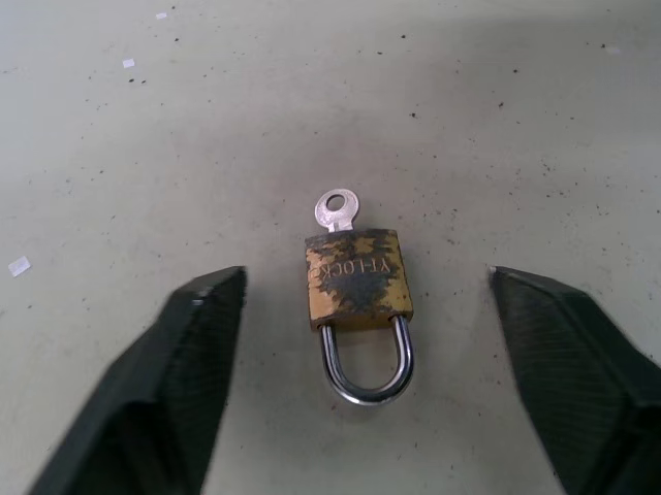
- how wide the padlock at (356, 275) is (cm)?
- About 2.2 centimetres.
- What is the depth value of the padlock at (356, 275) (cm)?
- Looks like 9.3 centimetres.
